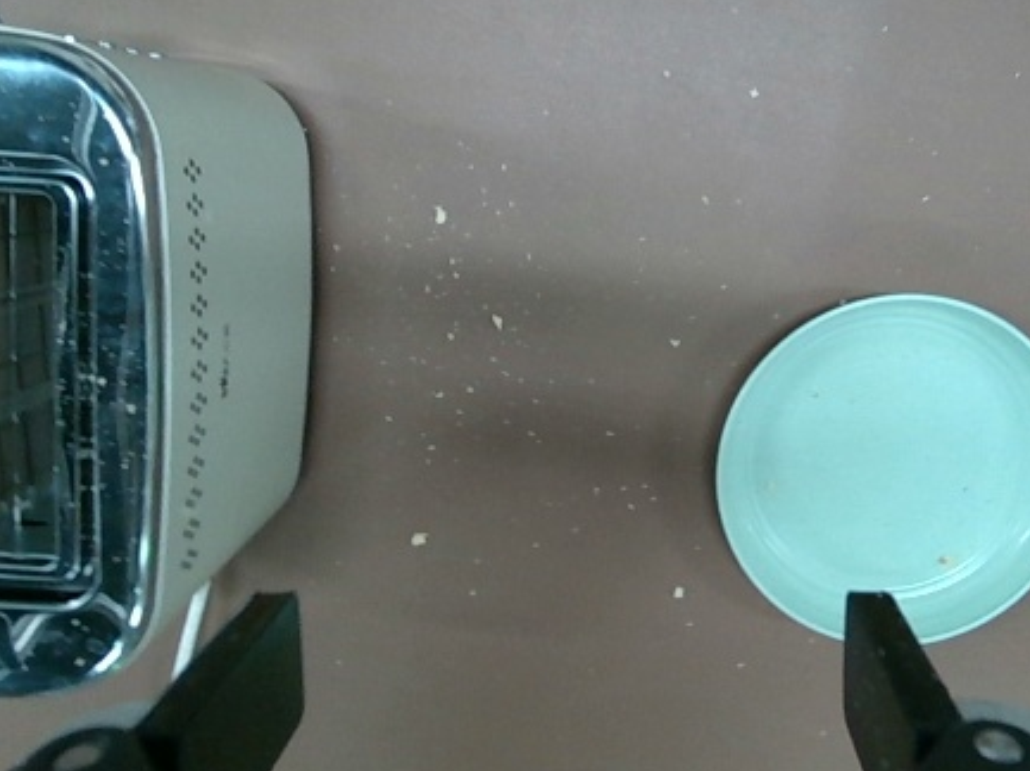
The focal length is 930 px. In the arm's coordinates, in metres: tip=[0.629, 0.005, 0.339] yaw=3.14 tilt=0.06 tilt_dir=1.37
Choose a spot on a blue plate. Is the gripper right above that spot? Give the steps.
Blue plate: pixel (897, 455)
Spot straight below the gripper: (622, 281)
Gap right in the picture ≈ 0.152 m
Gap up in the picture ≈ -0.102 m
Picture right, in the arm's axes = (cos(yaw), sin(yaw)) = (cos(3.14), sin(3.14)) = (-1.000, 0.002)
Picture up, in the arm's axes = (-sin(yaw), cos(yaw)) = (-0.002, -1.000)
Move = gap right × picture right + gap up × picture up = 0.152 × (-1.000, 0.002) + (-0.102) × (-0.002, -1.000) = (-0.152, 0.102) m
New position = tip + move = (0.629, 0.005) + (-0.152, 0.102) = (0.477, 0.107) m
Distance to move = √((-0.152)² + 0.102²) = 0.183 m
Lined up (within 0.02 m)? 0.183 ≥ 0.02, so no
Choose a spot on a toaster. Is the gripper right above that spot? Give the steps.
Toaster: pixel (89, 277)
Spot straight below the gripper: (622, 281)
Gap right in the picture ≈ -0.183 m
Gap up in the picture ≈ 0.037 m
Picture right, in the arm's axes = (cos(yaw), sin(yaw)) = (cos(3.14), sin(3.14)) = (-1.000, 0.002)
Picture up, in the arm's axes = (-sin(yaw), cos(yaw)) = (-0.002, -1.000)
Move = gap right × picture right + gap up × picture up = -0.183 × (-1.000, 0.002) + 0.037 × (-0.002, -1.000) = (0.183, -0.037) m
New position = tip + move = (0.629, 0.005) + (0.183, -0.037) = (0.812, -0.032) m
Distance to move = √(0.183² + (-0.037)²) = 0.187 m
Lined up (within 0.02 m)? 0.187 ≥ 0.02, so no
